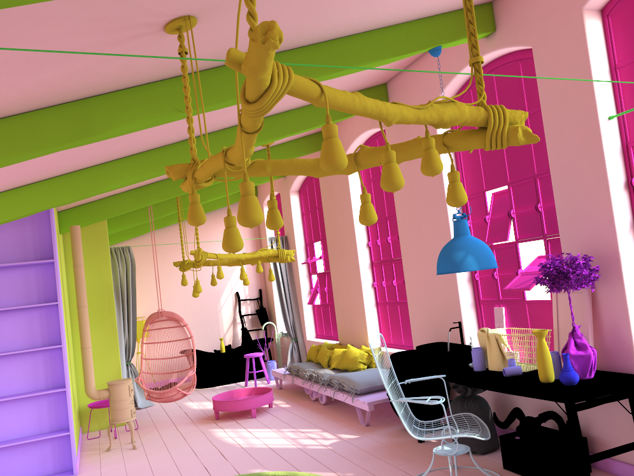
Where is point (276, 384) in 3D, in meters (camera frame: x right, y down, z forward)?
(-0.71, 2.56, 9.84)

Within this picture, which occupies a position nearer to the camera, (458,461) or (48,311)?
(458,461)

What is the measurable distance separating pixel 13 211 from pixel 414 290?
445 cm

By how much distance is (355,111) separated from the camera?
221 cm

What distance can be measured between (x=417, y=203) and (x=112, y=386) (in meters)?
4.33

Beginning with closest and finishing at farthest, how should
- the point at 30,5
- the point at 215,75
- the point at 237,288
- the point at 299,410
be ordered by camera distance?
the point at 30,5 → the point at 215,75 → the point at 299,410 → the point at 237,288

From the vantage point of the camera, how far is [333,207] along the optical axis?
8.91m

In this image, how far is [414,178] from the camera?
22.0 ft

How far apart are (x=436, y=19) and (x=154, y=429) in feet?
20.7

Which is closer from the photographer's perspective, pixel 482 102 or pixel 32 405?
pixel 482 102

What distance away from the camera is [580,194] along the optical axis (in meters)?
4.48

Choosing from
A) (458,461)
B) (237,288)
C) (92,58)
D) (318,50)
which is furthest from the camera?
(237,288)

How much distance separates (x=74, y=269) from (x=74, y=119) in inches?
145

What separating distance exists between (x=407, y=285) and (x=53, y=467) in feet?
14.9

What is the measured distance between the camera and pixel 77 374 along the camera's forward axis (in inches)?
320

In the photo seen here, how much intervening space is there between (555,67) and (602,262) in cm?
162

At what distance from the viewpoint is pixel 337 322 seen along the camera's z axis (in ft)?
30.1

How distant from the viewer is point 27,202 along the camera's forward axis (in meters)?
5.45

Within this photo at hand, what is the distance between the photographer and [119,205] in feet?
25.3

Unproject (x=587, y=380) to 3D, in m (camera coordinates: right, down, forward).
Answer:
(1.97, 1.04, 4.09)

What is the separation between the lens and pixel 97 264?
8413 millimetres

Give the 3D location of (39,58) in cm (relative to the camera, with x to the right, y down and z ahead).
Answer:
(-148, -96, 302)

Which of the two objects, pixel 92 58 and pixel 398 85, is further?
pixel 398 85
